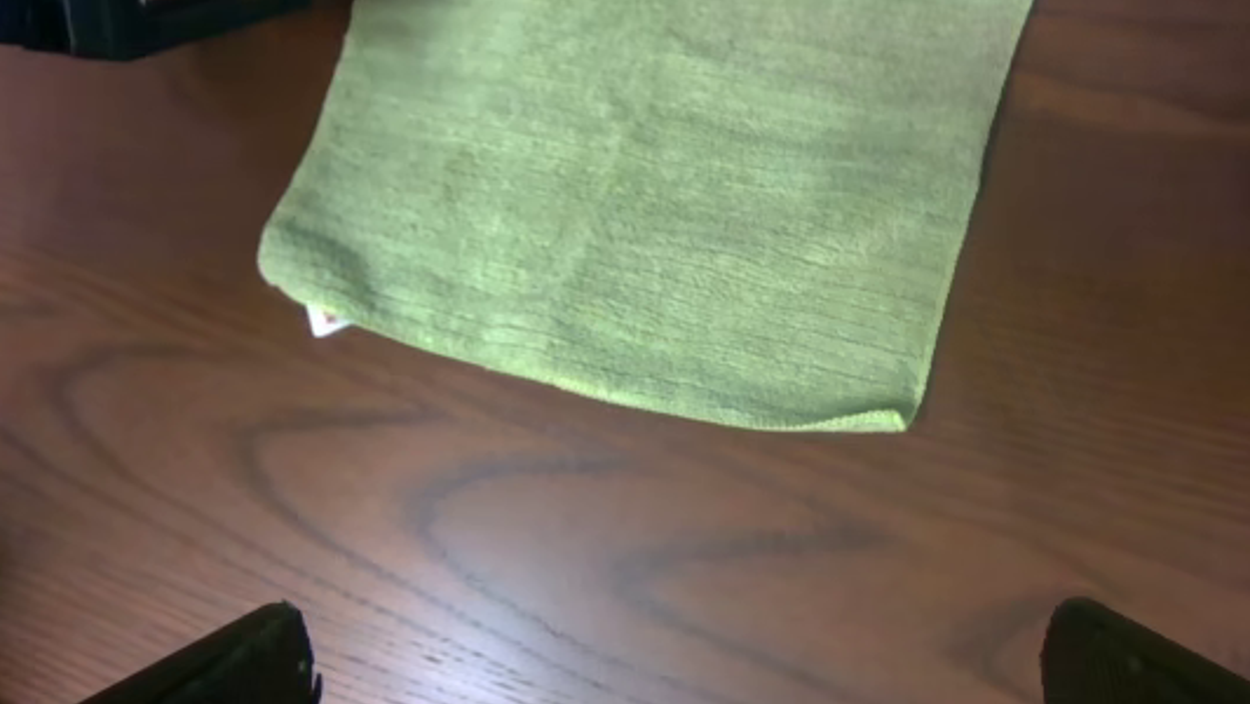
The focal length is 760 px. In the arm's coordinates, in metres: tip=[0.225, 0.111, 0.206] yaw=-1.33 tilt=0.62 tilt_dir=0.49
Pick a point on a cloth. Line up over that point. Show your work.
Cloth: at (629, 198)
Where the gripper would land: (762, 556)
Gap right in the image ≈ -0.055 m
Gap up in the image ≈ 0.153 m
Image right, in the arm's axes = (cos(yaw), sin(yaw)) = (cos(-1.33), sin(-1.33)) = (0.238, -0.971)
Image up, in the arm's axes = (-sin(yaw), cos(yaw)) = (0.971, 0.238)
Move = gap right * image right + gap up * image up = -0.055 * (0.238, -0.971) + 0.153 * (0.971, 0.238) = (0.135, 0.090) m
Goal = tip + move = (0.225, 0.111) + (0.135, 0.090) = (0.360, 0.201) m
Length of the move = sqrt(0.135^2 + 0.090^2) = 0.162 m
Lined up before the move (within 0.02 m)? 0.162 >= 0.02, so no
